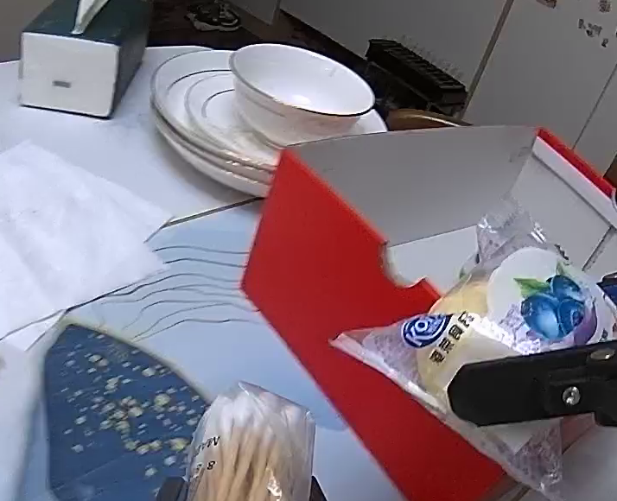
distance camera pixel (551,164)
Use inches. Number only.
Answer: 21.0
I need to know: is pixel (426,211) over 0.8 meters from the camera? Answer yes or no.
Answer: no
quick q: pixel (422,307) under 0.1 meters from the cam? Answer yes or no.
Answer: no
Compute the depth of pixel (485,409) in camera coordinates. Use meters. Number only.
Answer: 0.174
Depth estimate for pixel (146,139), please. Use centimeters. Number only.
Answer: 53.9
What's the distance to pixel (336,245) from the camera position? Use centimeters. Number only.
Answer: 34.8
